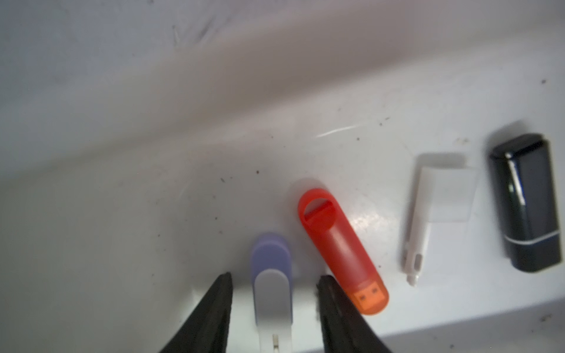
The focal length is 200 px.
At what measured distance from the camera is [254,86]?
0.08 meters

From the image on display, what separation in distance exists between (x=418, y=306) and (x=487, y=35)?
4.55 inches

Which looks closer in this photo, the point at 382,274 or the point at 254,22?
the point at 254,22

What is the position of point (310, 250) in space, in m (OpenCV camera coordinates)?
(0.014, 0.034, 0.093)

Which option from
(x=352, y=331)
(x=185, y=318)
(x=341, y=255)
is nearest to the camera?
(x=352, y=331)

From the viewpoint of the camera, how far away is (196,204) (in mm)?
87

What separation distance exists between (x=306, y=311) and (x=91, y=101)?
0.431 ft

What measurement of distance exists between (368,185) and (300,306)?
0.219 feet

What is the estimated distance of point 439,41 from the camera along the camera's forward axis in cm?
7.3

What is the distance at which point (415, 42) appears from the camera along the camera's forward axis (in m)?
0.07

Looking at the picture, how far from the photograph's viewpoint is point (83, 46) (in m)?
0.07

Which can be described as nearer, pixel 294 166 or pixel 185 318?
pixel 294 166

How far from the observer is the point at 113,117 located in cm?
8.1

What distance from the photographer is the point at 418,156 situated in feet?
0.27

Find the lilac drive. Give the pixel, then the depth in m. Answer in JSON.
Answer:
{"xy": [271, 299], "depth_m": 0.081}

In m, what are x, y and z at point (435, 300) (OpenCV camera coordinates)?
(0.079, 0.060, 0.100)

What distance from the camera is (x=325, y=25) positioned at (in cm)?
7.3
